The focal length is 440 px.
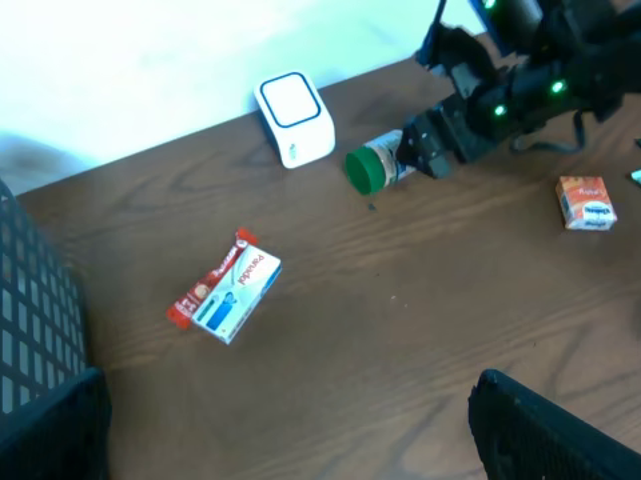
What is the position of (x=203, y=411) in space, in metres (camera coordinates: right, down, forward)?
(-0.131, 0.192, 0.474)

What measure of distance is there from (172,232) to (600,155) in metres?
0.633

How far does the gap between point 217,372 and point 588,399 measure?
1.327 feet

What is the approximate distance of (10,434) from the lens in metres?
0.062

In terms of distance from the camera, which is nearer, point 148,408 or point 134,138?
point 148,408

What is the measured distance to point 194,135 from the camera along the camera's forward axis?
0.711m

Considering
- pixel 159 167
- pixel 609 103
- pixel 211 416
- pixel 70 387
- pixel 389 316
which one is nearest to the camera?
pixel 70 387

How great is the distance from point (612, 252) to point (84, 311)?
681mm

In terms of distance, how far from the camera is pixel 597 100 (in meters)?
0.324

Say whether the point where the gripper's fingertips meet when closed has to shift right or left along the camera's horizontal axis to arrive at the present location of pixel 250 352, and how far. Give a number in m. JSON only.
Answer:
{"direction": "left", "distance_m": 0.076}

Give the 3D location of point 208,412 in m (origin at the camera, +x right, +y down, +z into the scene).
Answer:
(-0.125, 0.193, 0.474)

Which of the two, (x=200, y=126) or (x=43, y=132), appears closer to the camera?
(x=43, y=132)

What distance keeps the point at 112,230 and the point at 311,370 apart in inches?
13.91

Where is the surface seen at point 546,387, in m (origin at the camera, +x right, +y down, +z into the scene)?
(0.243, 0.160, 0.486)

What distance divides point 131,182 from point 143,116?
0.103m

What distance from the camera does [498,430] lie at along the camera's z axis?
8.7 cm

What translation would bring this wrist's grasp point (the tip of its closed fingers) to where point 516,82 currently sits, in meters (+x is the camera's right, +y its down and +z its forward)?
(0.169, -0.165, 0.276)

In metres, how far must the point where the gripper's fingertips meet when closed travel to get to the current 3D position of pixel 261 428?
0.411

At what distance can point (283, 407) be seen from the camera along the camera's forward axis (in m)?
0.476

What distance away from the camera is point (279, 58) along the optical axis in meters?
0.683

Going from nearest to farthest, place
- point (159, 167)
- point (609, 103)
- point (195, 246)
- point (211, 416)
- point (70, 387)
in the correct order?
point (70, 387), point (609, 103), point (211, 416), point (195, 246), point (159, 167)

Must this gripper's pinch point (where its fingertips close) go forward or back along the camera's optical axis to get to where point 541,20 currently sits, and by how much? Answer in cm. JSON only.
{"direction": "forward", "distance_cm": 23.8}

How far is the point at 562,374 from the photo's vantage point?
1.617ft

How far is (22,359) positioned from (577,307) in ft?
1.884

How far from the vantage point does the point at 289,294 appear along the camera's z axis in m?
0.551

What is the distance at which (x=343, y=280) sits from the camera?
56.0 cm
